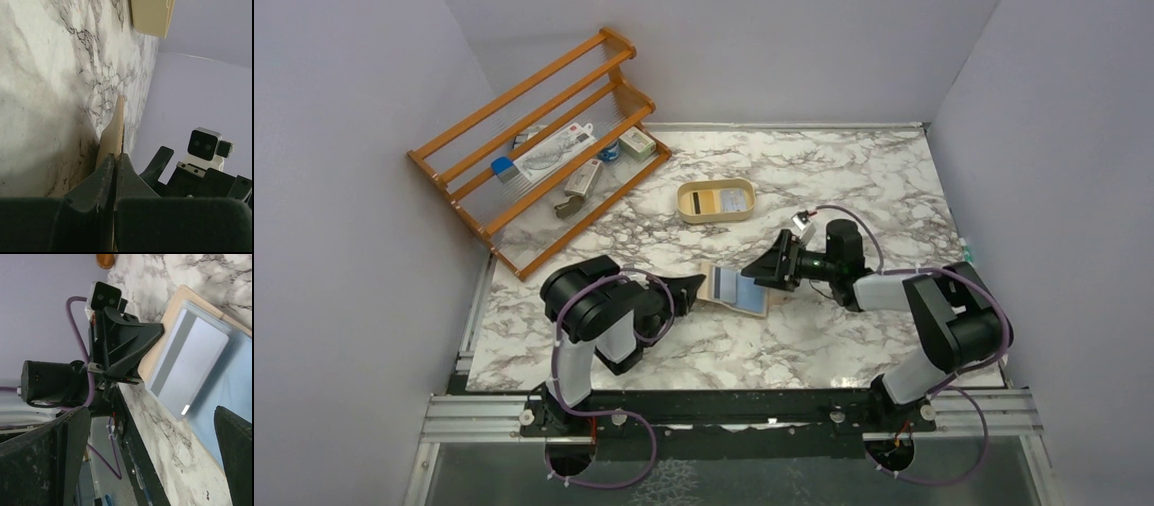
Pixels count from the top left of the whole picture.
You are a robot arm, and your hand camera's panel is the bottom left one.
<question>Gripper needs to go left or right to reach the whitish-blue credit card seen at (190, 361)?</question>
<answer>right</answer>
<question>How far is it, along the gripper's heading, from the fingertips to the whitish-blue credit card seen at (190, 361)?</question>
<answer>about 5 cm</answer>
